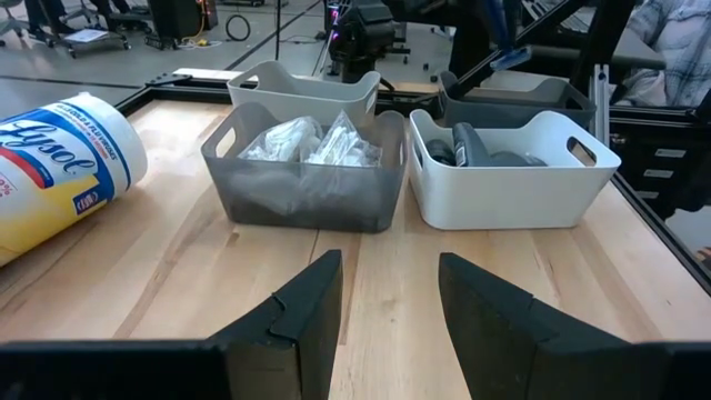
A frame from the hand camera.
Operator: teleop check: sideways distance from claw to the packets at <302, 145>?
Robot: Roughly 7.1 centimeters left.
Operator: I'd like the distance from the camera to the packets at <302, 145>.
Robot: Maybe 38.6 centimeters.
